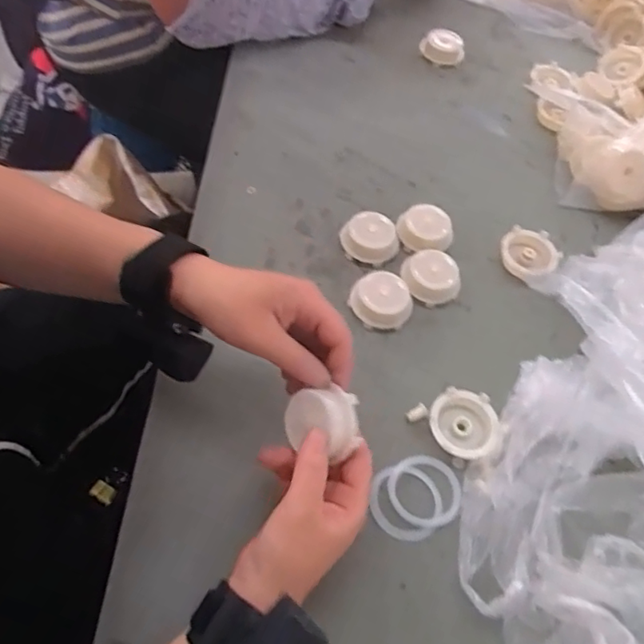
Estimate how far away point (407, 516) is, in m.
0.412
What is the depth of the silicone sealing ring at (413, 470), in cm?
41.7
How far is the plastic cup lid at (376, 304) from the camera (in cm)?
49.0
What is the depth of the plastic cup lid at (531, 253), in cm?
54.3
